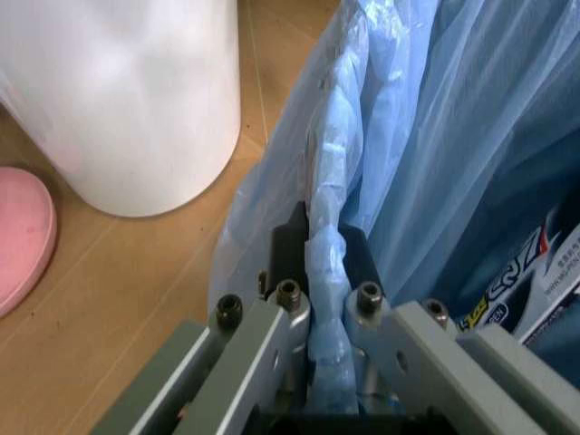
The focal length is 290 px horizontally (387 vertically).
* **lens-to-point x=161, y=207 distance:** 49.4 centimeters
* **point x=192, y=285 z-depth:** 47.0 centimeters
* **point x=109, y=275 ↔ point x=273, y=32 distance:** 53.2 centimeters
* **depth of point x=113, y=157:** 40.1 centimeters
